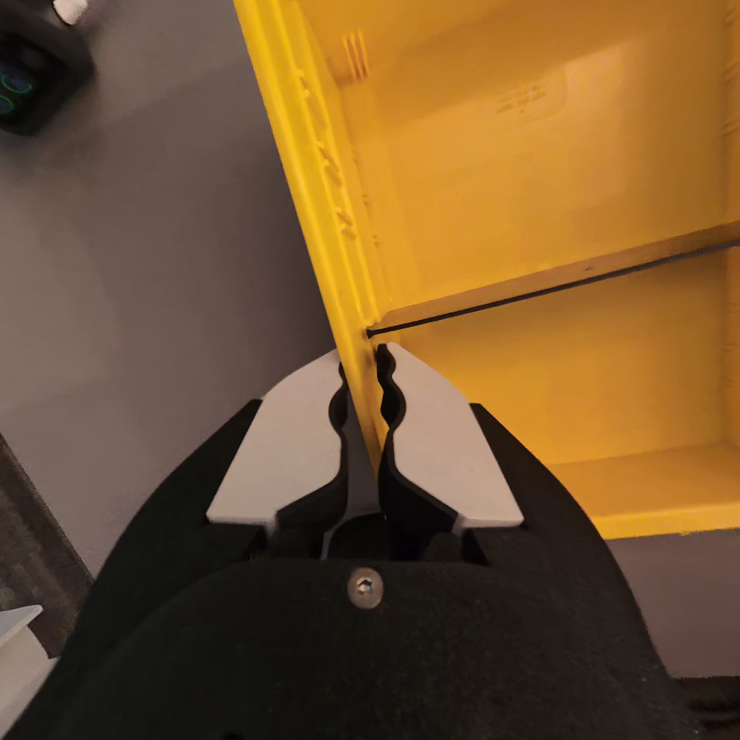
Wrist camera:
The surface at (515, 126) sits 167 millimetres from the camera.
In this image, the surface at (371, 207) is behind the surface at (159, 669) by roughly 145 millimetres.
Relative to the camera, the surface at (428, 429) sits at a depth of 85 millimetres.
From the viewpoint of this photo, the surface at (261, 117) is 184 millimetres away.
